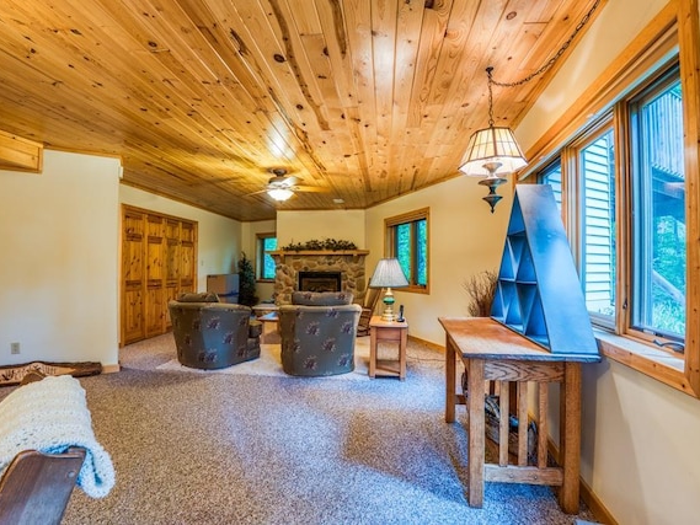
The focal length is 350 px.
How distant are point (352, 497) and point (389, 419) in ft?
3.03

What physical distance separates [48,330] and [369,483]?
11.9 feet

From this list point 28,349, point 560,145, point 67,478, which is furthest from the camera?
point 28,349

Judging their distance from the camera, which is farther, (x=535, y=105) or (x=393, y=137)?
(x=393, y=137)

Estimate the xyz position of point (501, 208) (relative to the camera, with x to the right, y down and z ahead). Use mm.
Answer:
(1523, -544, 3508)

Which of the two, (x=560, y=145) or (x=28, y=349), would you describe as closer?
(x=560, y=145)

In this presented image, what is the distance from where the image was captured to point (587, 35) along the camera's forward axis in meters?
1.73

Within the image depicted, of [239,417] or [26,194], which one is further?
[26,194]

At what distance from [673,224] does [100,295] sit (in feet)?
15.1

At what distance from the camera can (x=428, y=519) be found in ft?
5.35

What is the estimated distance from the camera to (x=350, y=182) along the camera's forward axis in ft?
16.1

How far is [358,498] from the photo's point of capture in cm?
177

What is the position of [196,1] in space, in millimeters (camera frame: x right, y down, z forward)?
(-690, -1171, 1565)

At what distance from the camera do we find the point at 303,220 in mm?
6921

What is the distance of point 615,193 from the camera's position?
168 centimetres

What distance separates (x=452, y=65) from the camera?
2.07 meters

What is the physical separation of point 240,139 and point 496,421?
10.1 feet

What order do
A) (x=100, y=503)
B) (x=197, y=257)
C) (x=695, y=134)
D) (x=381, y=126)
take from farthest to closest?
1. (x=197, y=257)
2. (x=381, y=126)
3. (x=100, y=503)
4. (x=695, y=134)

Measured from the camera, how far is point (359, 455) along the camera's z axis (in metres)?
2.16

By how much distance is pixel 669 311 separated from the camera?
1408mm

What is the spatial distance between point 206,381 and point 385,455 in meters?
2.11

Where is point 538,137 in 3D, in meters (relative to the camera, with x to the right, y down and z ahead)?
(1.32, -0.88, 2.45)

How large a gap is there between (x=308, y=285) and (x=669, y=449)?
5.92 meters
